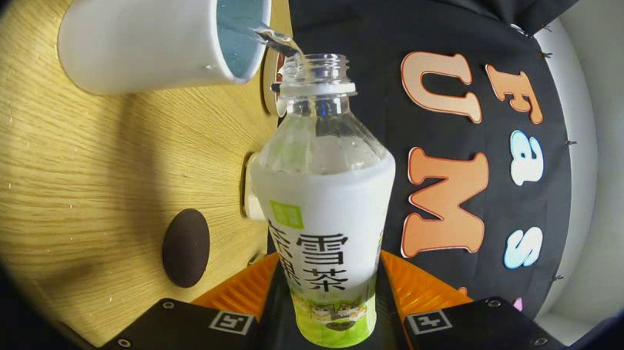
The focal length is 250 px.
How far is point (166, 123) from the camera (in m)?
0.200
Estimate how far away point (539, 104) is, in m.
0.861
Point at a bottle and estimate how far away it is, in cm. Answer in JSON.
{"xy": [324, 164], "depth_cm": 8.1}
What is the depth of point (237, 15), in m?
0.098
